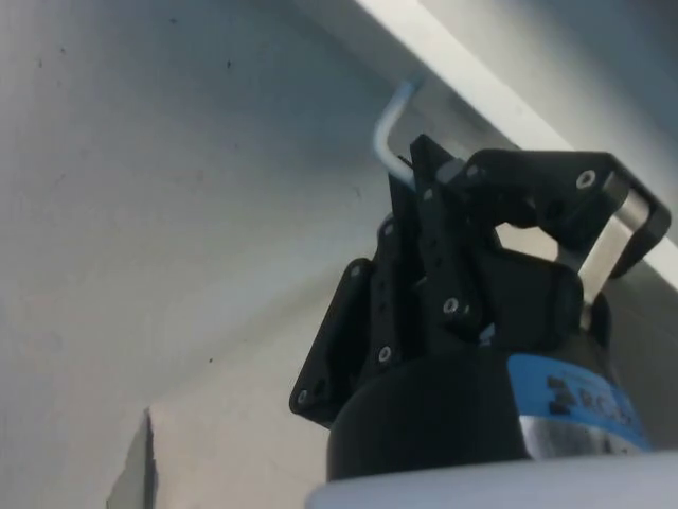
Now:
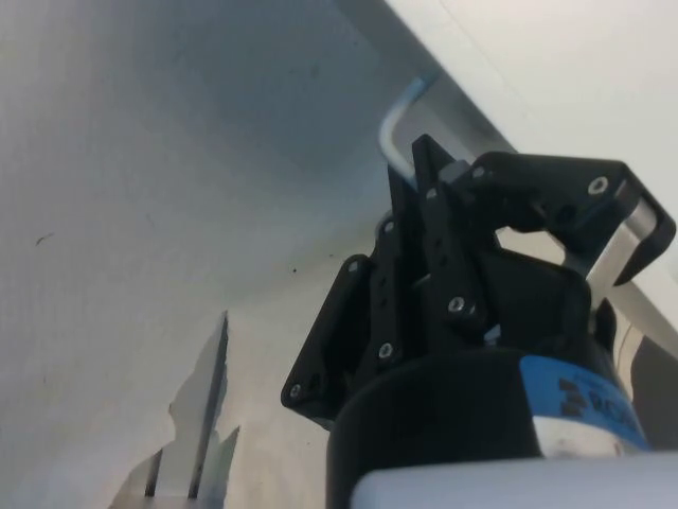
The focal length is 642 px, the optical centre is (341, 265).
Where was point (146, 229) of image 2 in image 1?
[54, 347]
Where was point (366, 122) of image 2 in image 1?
[259, 216]
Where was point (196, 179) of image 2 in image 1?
[97, 294]
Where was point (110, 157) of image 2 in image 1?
[6, 287]
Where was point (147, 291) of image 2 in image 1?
[64, 404]
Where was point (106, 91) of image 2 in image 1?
out of view
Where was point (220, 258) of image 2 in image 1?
[134, 362]
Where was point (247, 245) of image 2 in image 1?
[159, 346]
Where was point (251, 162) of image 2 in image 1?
[150, 270]
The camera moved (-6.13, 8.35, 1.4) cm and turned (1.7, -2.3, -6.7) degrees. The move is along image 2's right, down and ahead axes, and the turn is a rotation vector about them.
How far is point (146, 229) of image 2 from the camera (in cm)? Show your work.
Same point in image 1: (54, 347)
Lens distortion: small
With the camera's turn undone = (54, 347) rotated by (-1.7, 2.3, 6.7) degrees = (75, 333)
Shift in y = 333 − 229 = 104 px
Pixels from centre = 333 − 265 = 68 px
Depth = (focal length × move down − pixels from centre × move ahead) ÷ shift = (642 × 8.35 − 68 × 1.4) ÷ 104 = (5360.7 − 95.2) ÷ 104 = 5265.5 ÷ 104 = 50.6 cm
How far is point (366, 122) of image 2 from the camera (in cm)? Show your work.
Same point in image 1: (259, 216)
Lens distortion: small
With the camera's turn undone = (259, 216) rotated by (-1.7, 2.3, 6.7) degrees = (290, 228)
Shift in y = 228 − 122 = 106 px
Pixels from centre = 228 − 265 = -37 px
Depth = (focal length × move down − pixels from centre × move ahead) ÷ shift = (642 × 8.35 − (-37) × 1.4) ÷ 106 = (5360.7 − (-51.8)) ÷ 106 = 5412.5 ÷ 106 = 51.1 cm
